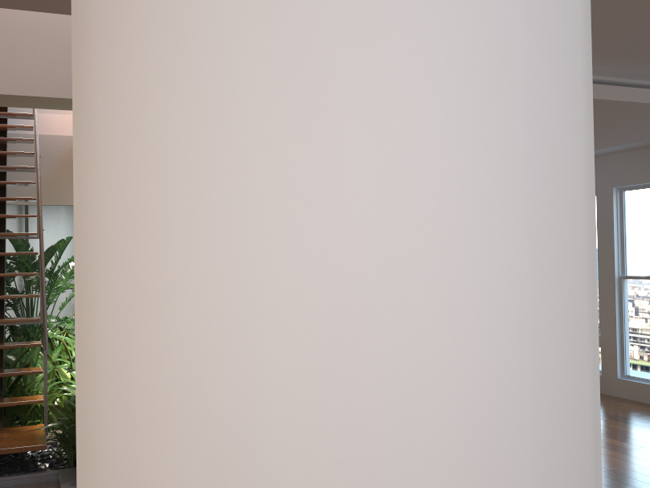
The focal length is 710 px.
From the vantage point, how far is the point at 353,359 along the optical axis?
316 mm

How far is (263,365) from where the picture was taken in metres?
0.32

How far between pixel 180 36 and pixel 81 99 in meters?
0.10

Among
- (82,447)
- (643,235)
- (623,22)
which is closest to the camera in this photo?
(82,447)

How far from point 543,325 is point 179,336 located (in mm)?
175

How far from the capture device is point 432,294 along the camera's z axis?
32 cm

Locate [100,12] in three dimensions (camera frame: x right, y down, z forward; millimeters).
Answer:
(-117, -121, 367)

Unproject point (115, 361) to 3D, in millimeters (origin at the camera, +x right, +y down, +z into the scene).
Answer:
(-107, 60, 358)

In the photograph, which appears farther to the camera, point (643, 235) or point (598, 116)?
point (643, 235)

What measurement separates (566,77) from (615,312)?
8.37 m

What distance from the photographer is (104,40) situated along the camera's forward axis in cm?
37

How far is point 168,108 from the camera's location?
335 millimetres

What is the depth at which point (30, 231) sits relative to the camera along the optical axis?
26.8ft

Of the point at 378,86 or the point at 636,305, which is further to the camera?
the point at 636,305

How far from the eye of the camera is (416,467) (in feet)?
1.04

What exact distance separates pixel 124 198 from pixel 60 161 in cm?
848

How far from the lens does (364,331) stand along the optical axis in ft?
1.04

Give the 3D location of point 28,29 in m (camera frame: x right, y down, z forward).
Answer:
(-1.75, -1.27, 4.15)

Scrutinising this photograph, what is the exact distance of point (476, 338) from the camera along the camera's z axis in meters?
0.33

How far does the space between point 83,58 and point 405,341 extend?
0.24m

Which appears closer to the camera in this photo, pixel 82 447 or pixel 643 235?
pixel 82 447

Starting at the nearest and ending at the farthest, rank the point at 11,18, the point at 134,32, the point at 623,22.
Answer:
the point at 134,32 < the point at 623,22 < the point at 11,18

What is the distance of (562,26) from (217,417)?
0.26 m
